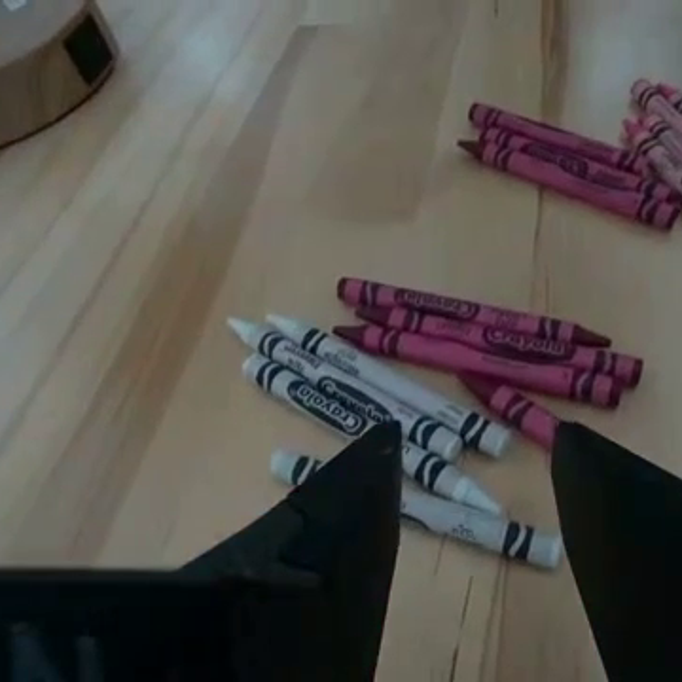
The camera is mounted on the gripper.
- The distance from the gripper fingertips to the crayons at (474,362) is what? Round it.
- about 3 in
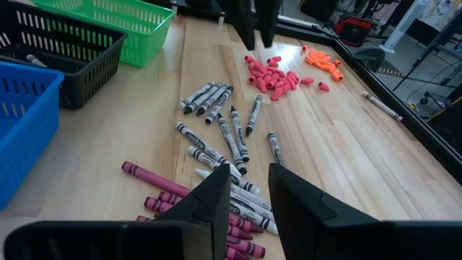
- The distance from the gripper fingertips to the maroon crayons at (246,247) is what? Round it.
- about 4 in
